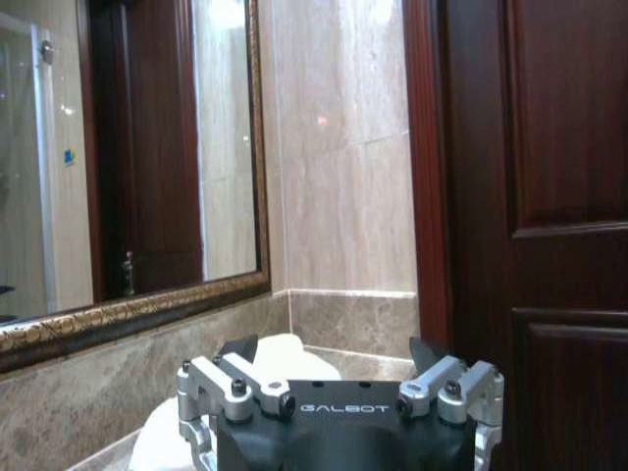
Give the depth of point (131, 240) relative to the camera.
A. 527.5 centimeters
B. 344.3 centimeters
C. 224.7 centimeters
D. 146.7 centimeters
D
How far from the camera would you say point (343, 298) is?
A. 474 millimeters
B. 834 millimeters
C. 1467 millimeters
B
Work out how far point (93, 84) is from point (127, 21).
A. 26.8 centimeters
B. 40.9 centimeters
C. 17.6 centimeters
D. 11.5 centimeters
A
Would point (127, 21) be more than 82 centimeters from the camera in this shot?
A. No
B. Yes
B
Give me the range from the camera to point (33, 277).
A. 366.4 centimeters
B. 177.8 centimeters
B
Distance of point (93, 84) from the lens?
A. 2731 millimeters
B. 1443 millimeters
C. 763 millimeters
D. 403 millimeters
B
